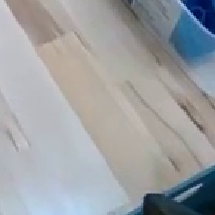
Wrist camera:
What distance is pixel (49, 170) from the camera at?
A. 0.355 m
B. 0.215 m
A. 0.355 m
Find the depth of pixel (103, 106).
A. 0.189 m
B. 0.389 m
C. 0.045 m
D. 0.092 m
B. 0.389 m
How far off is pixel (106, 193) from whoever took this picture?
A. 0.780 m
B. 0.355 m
B. 0.355 m
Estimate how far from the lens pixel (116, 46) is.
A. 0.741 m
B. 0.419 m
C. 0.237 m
B. 0.419 m
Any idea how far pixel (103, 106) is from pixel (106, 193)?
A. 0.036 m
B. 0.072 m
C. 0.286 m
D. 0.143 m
B. 0.072 m
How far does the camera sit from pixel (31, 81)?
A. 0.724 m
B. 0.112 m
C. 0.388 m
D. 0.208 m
C. 0.388 m
